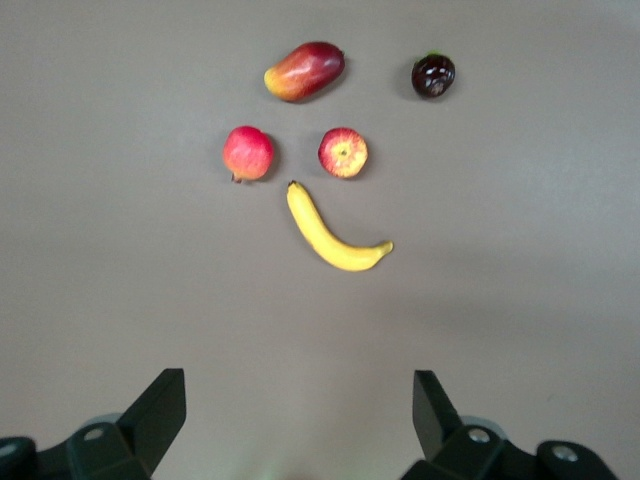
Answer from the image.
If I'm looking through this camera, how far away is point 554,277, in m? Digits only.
0.615
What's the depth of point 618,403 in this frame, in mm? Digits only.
633
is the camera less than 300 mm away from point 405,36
no
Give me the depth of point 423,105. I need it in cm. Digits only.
60.0
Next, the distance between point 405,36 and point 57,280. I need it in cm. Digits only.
72.6
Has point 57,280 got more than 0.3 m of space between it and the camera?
yes
